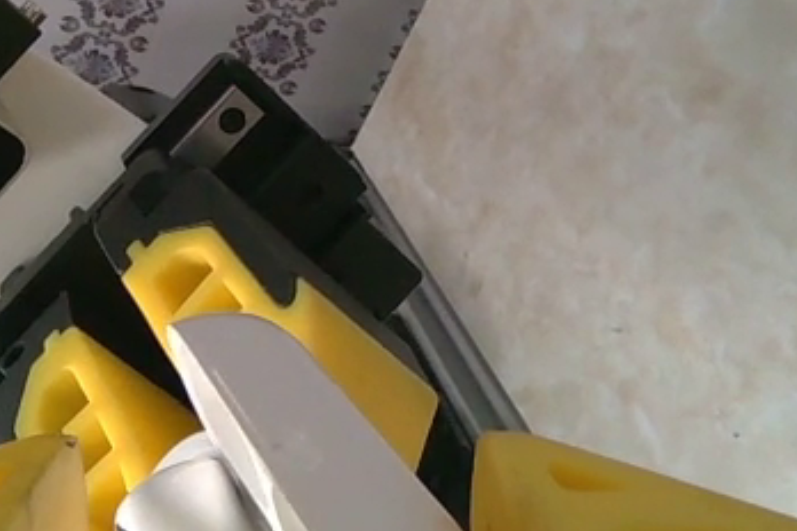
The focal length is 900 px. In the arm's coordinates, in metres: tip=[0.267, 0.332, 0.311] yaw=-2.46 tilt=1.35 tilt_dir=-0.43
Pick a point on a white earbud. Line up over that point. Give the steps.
White earbud: at (188, 529)
Going straight down, the gripper lands at: (279, 478)
Error right in the image ≈ -0.023 m
Error up in the image ≈ 0.000 m
Image right, in the arm's axes = (cos(yaw), sin(yaw)) = (cos(-2.46), sin(-2.46)) = (-0.777, -0.630)
Image up, in the arm's axes = (-sin(yaw), cos(yaw)) = (0.630, -0.777)
Move = error right · image right + error up · image up = -0.023 · (-0.777, -0.630) + 0.000 · (0.630, -0.777) = (0.018, 0.014) m
Target = tip + move = (0.267, 0.332) + (0.018, 0.014) = (0.285, 0.346) m
Distance to move = √(0.018² + 0.014²) = 0.023 m
Lined up already (within 0.02 m)? 0.023 ≥ 0.02, so no
